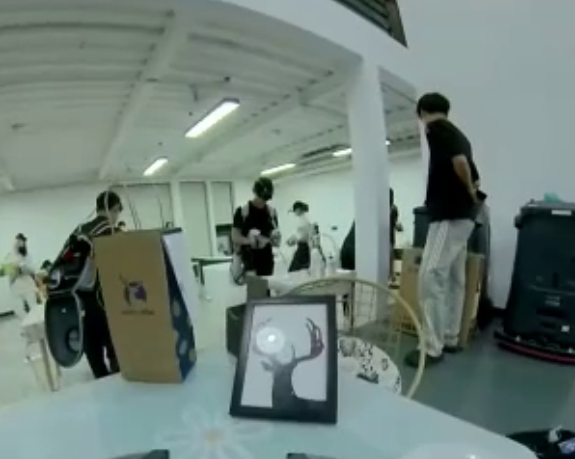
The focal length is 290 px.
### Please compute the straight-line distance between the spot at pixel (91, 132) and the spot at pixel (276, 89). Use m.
2.47 m

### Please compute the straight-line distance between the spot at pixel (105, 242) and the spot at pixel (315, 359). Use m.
0.37 m

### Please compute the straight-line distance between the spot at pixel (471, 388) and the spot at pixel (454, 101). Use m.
2.50 m

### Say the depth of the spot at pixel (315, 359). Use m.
0.39 m

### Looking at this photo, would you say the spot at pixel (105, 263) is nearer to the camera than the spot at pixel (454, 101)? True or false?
True

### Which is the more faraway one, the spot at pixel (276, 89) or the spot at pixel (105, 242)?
The spot at pixel (276, 89)

